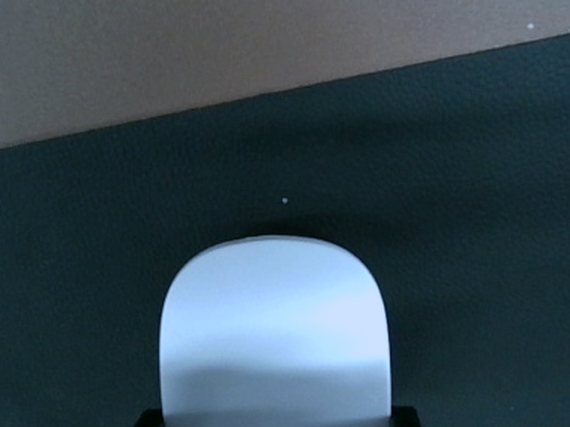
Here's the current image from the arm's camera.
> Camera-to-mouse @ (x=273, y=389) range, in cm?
14.9 cm
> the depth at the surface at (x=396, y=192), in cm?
15.6 cm
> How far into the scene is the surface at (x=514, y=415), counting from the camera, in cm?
18.8 cm
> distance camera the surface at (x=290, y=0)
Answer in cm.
13.7 cm
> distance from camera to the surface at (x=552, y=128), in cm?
14.7 cm
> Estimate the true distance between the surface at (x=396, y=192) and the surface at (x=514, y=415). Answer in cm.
9.3 cm
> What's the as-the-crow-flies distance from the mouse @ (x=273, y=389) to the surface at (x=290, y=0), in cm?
9.7 cm
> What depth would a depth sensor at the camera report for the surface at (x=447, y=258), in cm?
16.4 cm
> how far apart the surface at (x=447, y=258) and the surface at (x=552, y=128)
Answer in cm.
4.5 cm
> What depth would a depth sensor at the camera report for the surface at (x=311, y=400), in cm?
15.0 cm
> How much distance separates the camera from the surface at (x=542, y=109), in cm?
14.5 cm
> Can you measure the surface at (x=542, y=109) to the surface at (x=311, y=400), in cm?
9.6 cm
